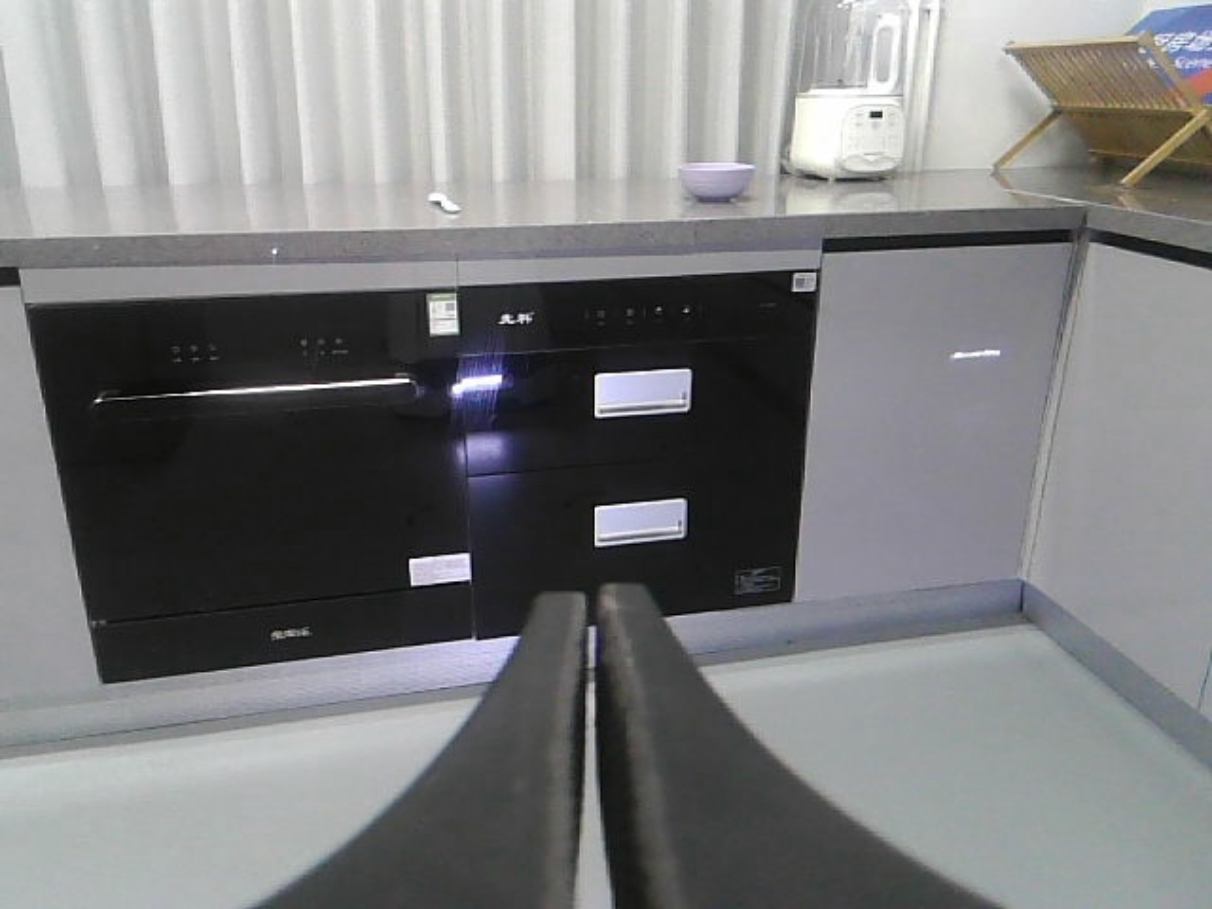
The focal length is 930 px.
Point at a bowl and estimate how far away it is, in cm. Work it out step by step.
Pixel: (716, 180)
Opposite edges: (680, 182), (750, 182)
Size in the image = 750 - 680 = 70 px
Real size ~ 11.8 cm
Distance = focal length * real size / size in the image = 930 * 11.8 / 70 = 156.8 cm
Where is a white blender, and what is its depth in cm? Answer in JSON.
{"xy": [862, 95], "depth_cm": 185.8}
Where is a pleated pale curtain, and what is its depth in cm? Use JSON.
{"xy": [379, 86], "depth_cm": 184.5}
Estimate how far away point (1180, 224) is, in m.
1.370
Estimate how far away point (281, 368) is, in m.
1.370
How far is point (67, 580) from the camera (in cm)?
139.7
